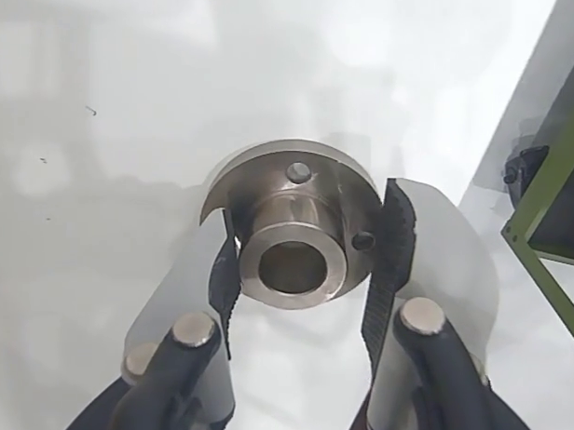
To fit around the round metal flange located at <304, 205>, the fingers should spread 0.04 m.
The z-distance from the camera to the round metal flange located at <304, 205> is 0.11 m.
